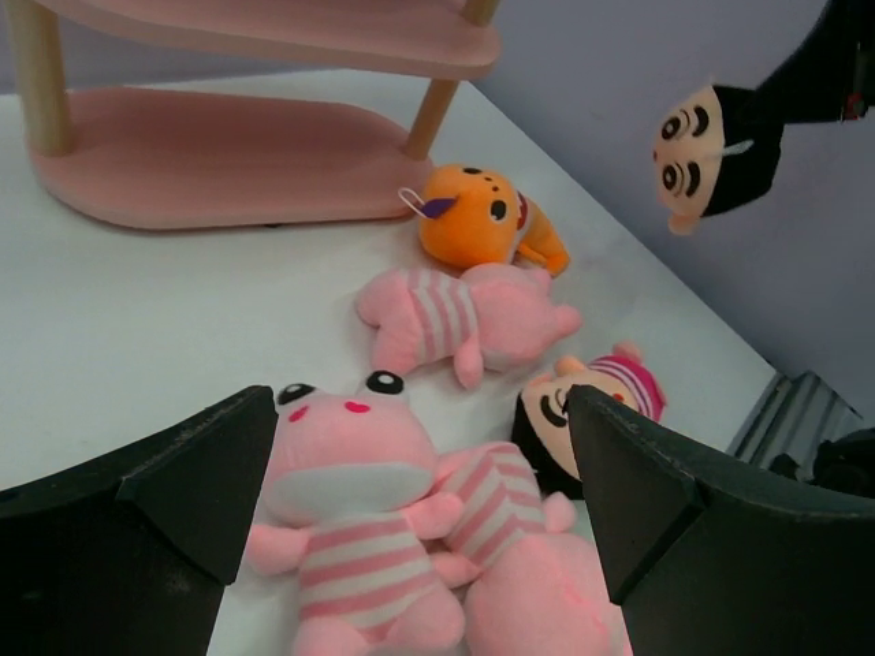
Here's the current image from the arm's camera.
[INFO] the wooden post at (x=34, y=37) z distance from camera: 37 cm
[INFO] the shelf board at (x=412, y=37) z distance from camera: 44 cm
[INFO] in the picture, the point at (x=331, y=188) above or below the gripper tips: above
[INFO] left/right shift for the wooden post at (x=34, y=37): left 27 cm
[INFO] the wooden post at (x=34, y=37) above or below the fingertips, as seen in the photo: above
